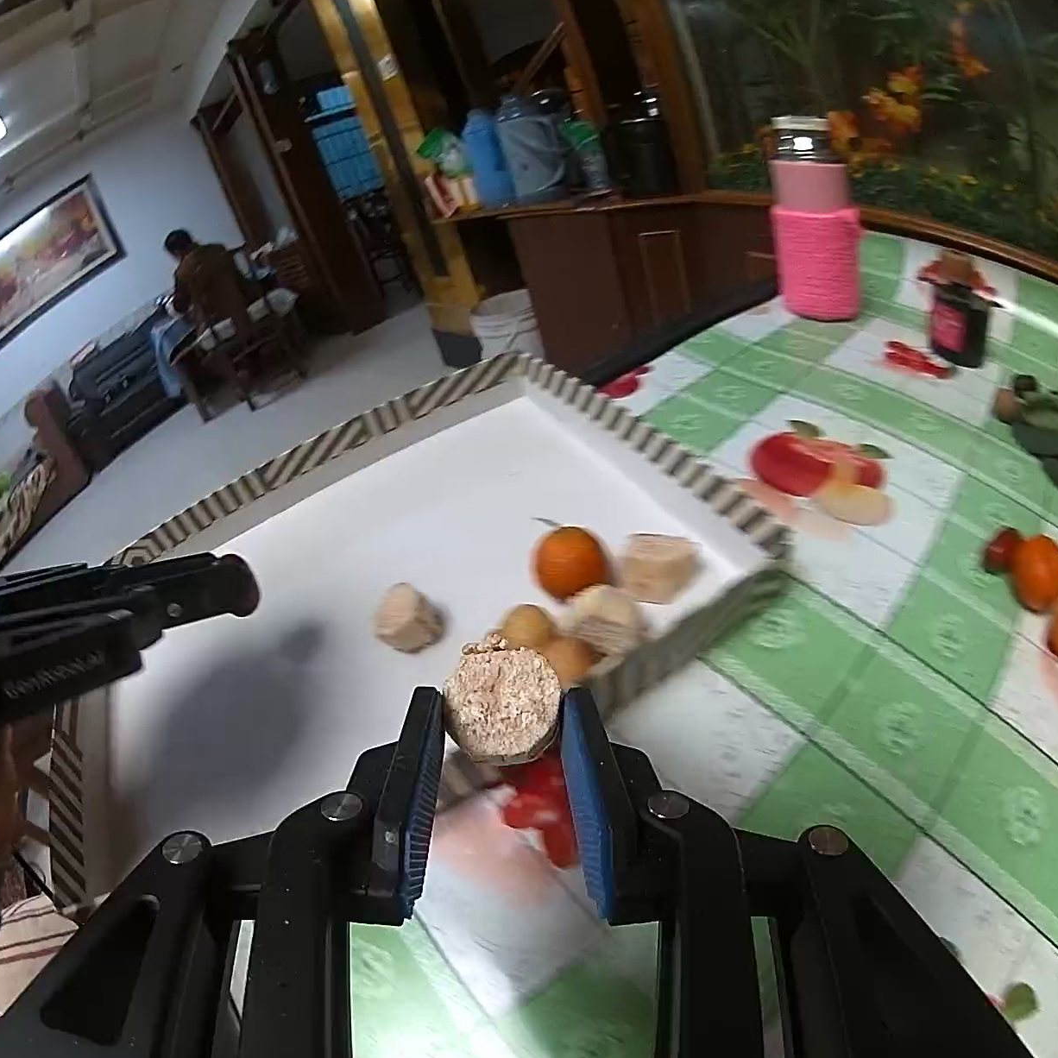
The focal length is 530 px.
Prompt: What gripper opening do I need for the tan crumbly puck seen at (504, 690) (cm)?
Response: 3 centimetres

Prompt: So how far away from us is the tan crumbly puck seen at (504, 690) in this picture (cm)?
Response: 12 centimetres

